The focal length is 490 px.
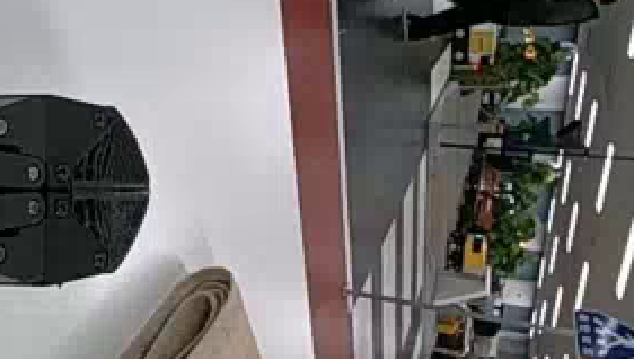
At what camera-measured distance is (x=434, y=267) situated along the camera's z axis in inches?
332.01

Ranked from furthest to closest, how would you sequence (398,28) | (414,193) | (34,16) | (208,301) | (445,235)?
(445,235), (414,193), (398,28), (208,301), (34,16)

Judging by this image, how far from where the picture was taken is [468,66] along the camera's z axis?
8581 mm

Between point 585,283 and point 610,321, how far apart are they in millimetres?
6777

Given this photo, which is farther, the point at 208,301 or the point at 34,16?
the point at 208,301

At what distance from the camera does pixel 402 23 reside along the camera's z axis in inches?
189.80

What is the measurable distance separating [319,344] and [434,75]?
463.9 cm

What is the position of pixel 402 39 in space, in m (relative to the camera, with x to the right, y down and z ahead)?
(0.836, -1.366, 4.813)

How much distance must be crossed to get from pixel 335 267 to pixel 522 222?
28.998 ft

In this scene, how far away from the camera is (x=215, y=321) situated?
1.030 feet

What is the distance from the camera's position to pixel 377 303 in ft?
15.648

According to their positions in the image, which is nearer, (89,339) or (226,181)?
(89,339)

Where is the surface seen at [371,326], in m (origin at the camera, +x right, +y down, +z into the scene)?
(0.509, 1.386, 4.586)

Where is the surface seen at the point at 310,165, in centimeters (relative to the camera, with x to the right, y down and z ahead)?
(-4.1, -7.8, 288.8)

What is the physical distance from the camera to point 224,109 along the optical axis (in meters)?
0.388

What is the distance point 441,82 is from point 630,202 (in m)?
3.117

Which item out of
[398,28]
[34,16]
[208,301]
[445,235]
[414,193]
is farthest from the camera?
[445,235]

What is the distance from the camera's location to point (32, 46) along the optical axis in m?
0.234

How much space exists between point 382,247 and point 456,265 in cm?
523.7

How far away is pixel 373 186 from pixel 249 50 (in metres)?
3.893

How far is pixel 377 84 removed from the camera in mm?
4135

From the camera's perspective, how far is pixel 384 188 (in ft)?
15.347

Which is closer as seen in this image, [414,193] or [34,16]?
[34,16]
